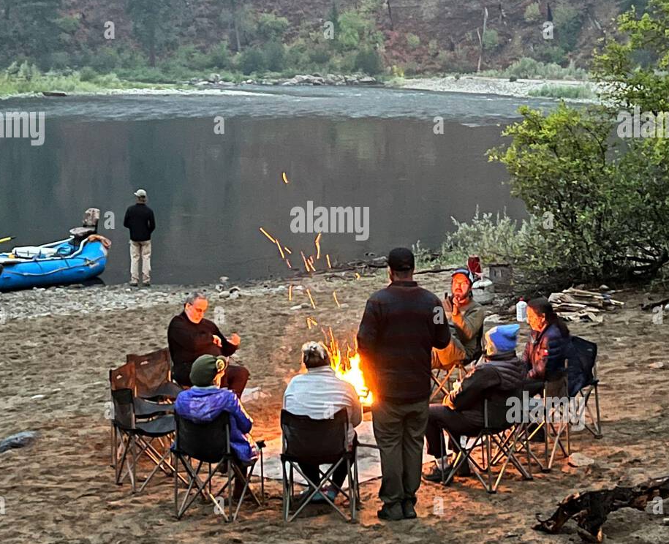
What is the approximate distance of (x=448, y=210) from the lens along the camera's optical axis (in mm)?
31445

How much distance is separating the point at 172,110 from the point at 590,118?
49.7 metres

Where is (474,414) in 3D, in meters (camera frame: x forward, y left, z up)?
(7.45, -0.87, -0.89)

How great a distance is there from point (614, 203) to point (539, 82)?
67.4 meters

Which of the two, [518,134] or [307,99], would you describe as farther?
[307,99]

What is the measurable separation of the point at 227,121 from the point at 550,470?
4927cm

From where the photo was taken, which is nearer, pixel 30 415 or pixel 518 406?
pixel 518 406

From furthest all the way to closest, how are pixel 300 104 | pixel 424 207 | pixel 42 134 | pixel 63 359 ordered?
pixel 300 104 > pixel 42 134 > pixel 424 207 > pixel 63 359

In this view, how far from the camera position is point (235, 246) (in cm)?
2653

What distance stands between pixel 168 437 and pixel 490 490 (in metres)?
2.30

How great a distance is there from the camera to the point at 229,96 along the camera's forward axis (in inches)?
2970

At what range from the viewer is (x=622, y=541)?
6.33 meters

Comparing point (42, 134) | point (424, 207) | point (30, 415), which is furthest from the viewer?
point (42, 134)

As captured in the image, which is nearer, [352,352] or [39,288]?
[352,352]

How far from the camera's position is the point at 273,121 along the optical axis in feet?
185

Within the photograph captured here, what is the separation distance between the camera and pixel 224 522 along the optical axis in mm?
7058

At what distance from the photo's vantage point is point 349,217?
101 ft

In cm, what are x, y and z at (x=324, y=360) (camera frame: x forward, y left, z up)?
(710, 6, -53)

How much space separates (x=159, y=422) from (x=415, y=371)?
6.58 feet

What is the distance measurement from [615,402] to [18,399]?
536cm

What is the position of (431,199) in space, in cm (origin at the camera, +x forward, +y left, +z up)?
(3345, -272, 204)

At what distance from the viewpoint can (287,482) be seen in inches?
277

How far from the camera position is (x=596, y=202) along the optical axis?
45.7 ft
